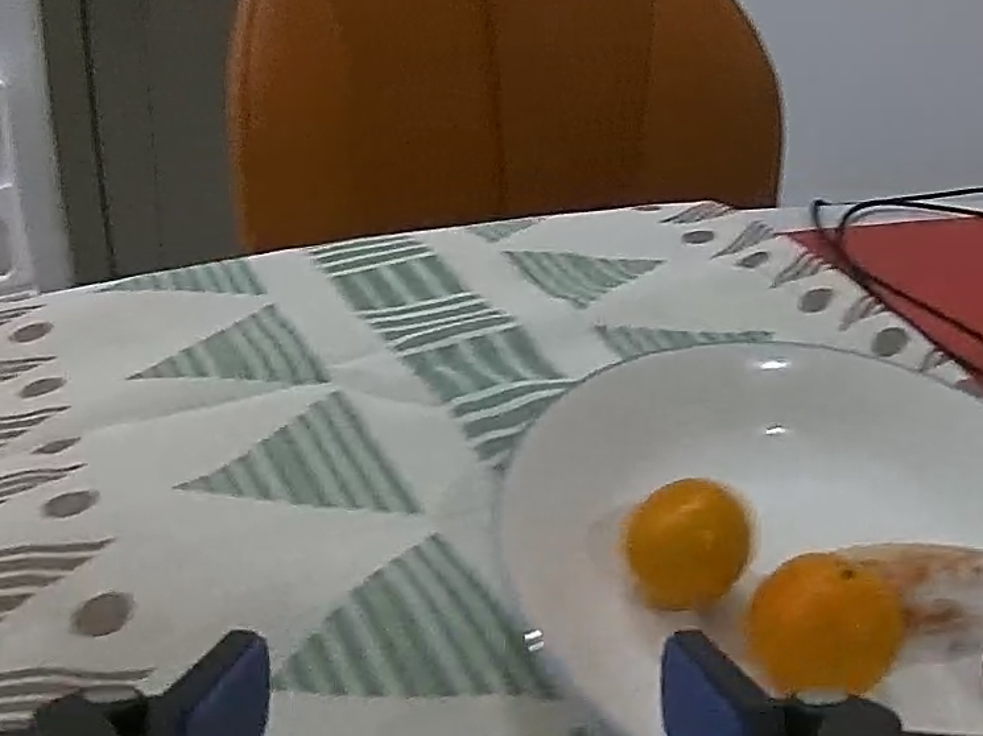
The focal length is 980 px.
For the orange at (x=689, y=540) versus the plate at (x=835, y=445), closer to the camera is the orange.
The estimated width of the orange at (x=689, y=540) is 3.8 cm.
